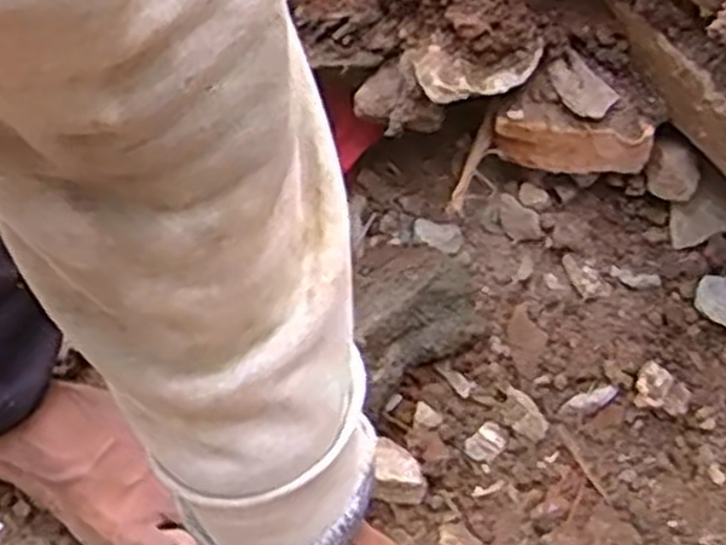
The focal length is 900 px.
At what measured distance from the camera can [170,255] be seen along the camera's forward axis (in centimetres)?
26.8

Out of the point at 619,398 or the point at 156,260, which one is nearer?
the point at 156,260

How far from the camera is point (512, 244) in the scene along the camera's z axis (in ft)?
1.985

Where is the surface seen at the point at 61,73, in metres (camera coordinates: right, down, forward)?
(-0.071, -0.047, 0.216)

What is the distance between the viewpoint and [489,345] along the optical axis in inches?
23.43

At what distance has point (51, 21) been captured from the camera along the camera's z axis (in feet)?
0.656

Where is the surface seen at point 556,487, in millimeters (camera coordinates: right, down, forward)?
(123, 136, 573)

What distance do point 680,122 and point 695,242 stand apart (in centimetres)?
9.0

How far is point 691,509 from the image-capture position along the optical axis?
1.807ft

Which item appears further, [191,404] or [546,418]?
[546,418]

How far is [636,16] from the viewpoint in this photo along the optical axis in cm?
48.8

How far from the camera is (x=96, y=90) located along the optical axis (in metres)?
0.225

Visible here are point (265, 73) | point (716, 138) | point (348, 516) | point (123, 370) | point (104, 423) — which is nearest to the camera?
point (265, 73)

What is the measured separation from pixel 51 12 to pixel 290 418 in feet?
0.532

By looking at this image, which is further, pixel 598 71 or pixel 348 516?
pixel 598 71

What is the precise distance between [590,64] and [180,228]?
33.1 cm

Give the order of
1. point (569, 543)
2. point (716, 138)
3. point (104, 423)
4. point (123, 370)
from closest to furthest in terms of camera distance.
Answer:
point (123, 370) → point (716, 138) → point (569, 543) → point (104, 423)

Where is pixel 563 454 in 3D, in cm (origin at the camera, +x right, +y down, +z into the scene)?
(12.8, 11.6, 57.5)

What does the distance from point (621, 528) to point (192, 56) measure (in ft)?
1.411

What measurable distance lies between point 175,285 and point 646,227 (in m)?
0.383

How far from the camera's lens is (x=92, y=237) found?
0.262 meters

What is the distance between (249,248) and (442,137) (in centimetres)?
36.7

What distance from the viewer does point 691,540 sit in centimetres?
53.9
